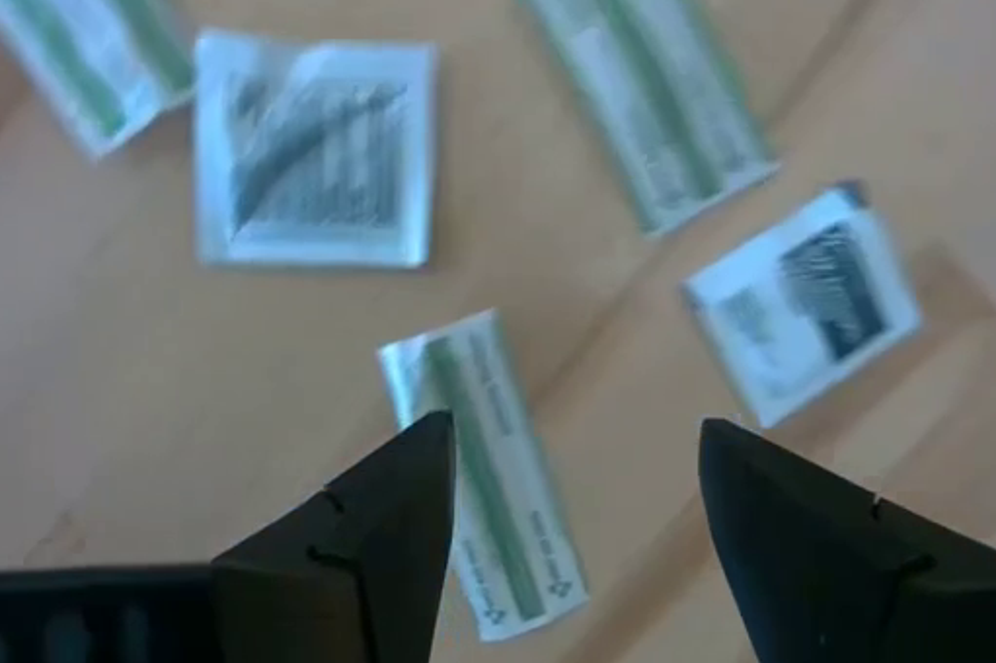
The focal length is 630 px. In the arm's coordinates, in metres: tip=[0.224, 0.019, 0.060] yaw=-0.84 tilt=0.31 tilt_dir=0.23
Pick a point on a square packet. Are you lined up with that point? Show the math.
Square packet: at (802, 301)
Going straight down, the gripper lands at: (531, 386)
Gap right in the picture: about 0.075 m
Gap up in the picture: about 0.023 m
Picture right, in the arm's axes = (cos(yaw), sin(yaw)) = (cos(-0.84), sin(-0.84)) = (0.667, -0.745)
Picture up, in the arm's axes = (-sin(yaw), cos(yaw)) = (0.745, 0.667)
Move = gap right * picture right + gap up * picture up = 0.075 * (0.667, -0.745) + 0.023 * (0.745, 0.667) = (0.067, -0.041) m
New position = tip + move = (0.224, 0.019) + (0.067, -0.041) = (0.291, -0.022) m
Length of the move = sqrt(0.067^2 + (-0.041)^2) = 0.079 m
Lined up (within 0.02 m)? 0.079 >= 0.02, so no
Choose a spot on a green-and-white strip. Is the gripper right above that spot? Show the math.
Green-and-white strip: at (447, 367)
Going straight down, the gripper lands at: (531, 386)
Gap right in the picture: about -0.023 m
Gap up in the picture: about 0.006 m
Picture right, in the arm's axes = (cos(yaw), sin(yaw)) = (cos(-0.84), sin(-0.84)) = (0.667, -0.745)
Picture up, in the arm's axes = (-sin(yaw), cos(yaw)) = (0.745, 0.667)
Move = gap right * picture right + gap up * picture up = -0.023 * (0.667, -0.745) + 0.006 * (0.745, 0.667) = (-0.011, 0.021) m
New position = tip + move = (0.224, 0.019) + (-0.011, 0.021) = (0.213, 0.040) m
Length of the move = sqrt((-0.011)^2 + 0.021^2) = 0.024 m
Lined up (within 0.02 m)? 0.024 >= 0.02, so no
